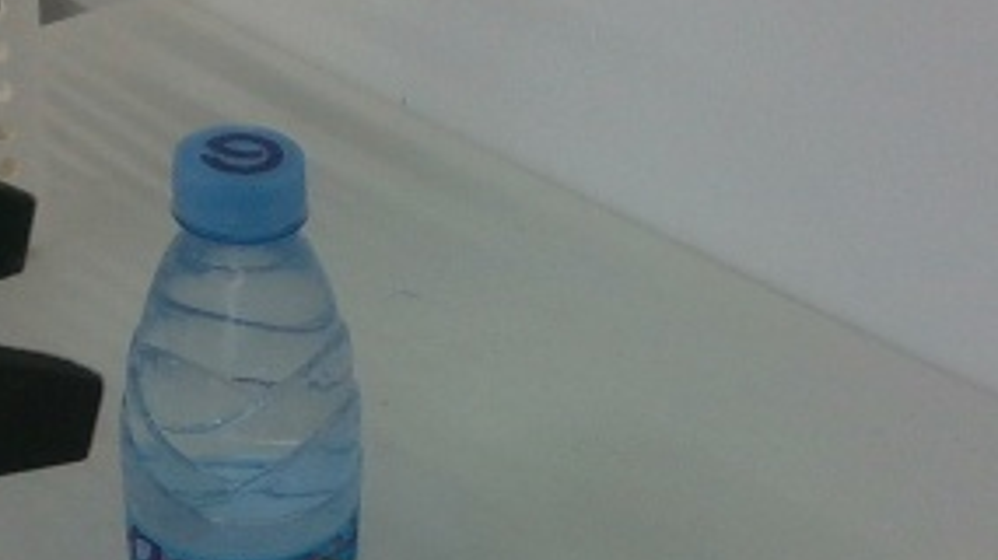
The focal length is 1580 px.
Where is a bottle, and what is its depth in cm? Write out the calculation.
Pixel: (243, 435)
Edges: (124, 413), (358, 413)
Size in the image = 358 − 124 = 234 px
True size ≈ 6.0 cm
Depth = focal length × true size ÷ size in the image = 1580 × 6.0 ÷ 234 = 40.5 cm
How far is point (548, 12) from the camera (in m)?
0.680
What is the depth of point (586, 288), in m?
0.661
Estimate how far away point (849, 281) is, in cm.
63.8
